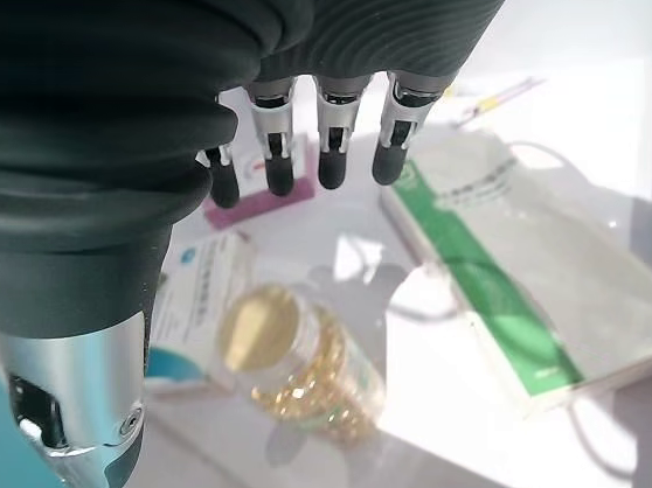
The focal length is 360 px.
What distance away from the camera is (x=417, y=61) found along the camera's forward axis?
9.2 centimetres

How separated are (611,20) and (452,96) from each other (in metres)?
0.117

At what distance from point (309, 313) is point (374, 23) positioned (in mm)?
119

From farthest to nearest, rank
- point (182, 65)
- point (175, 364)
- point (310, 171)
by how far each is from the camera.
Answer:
point (310, 171), point (175, 364), point (182, 65)

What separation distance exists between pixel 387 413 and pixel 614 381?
0.097 m

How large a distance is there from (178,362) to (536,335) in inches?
8.13

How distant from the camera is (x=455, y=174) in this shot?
0.243 metres

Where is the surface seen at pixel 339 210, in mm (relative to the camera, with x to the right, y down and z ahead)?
(11, -27, 295)

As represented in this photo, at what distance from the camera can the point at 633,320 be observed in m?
0.157

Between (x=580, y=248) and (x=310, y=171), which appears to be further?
(x=310, y=171)

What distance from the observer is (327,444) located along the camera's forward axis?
0.592ft

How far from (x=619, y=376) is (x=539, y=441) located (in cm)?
4.3

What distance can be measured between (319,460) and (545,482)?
0.319ft

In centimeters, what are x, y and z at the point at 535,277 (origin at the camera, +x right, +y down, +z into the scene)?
(10.2, 1.7, 18.1)

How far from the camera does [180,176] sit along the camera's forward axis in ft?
0.198

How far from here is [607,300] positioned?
0.543ft

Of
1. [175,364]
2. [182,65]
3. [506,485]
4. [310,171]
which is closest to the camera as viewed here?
[182,65]

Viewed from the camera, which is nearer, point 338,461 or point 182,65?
point 182,65

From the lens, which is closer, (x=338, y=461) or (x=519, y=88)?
(x=338, y=461)

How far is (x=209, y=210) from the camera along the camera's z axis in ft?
1.159

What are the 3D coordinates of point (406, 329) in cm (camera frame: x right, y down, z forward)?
(4.6, 5.0, 20.7)

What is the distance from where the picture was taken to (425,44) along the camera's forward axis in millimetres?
86

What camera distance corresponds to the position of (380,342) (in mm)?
208
